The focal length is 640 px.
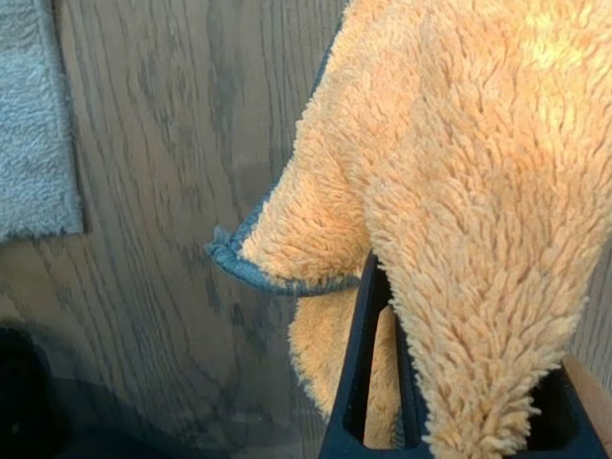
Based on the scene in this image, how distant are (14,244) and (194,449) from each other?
22.5cm

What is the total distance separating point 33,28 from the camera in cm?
44.1

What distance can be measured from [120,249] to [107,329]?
0.248ft

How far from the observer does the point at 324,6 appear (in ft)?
1.37

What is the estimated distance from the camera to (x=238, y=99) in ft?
1.48

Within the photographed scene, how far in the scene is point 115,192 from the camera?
19.28 inches

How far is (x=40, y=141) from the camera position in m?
0.47

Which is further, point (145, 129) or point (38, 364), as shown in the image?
point (38, 364)

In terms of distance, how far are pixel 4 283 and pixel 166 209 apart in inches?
6.14

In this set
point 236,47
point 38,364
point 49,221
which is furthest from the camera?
point 38,364

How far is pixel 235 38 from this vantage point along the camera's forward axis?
1.428ft

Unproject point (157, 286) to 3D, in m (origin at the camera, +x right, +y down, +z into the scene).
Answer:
(-0.115, 0.045, 0.513)

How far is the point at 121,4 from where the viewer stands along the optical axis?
1.444 feet

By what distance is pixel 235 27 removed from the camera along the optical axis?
0.43m

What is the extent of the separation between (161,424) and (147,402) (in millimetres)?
25

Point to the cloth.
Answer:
[503, 134]

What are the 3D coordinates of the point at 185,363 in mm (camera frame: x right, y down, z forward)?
(-99, 112, 536)

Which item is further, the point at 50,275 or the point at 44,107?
the point at 50,275
